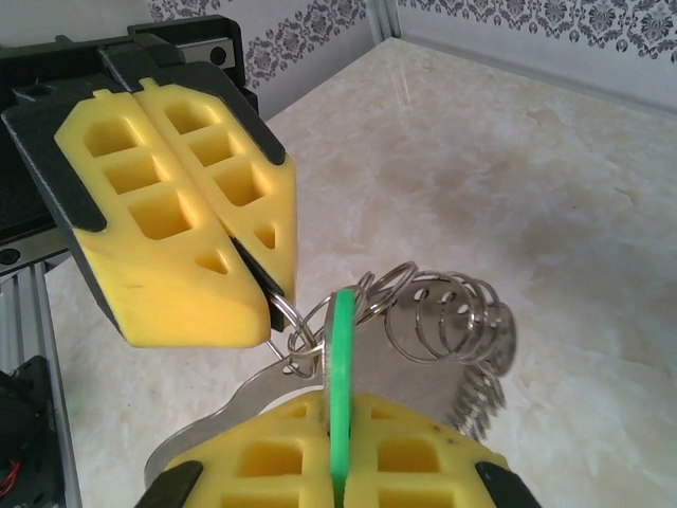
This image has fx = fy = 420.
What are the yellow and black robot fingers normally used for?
Gripping objects

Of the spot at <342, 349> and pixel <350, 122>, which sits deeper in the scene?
pixel <350, 122>

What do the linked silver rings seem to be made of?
The silver rings seem to be made of metal.

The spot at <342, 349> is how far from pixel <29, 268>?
30 inches

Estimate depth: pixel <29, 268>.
26 inches

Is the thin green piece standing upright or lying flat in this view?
The thin green piece is standing upright.

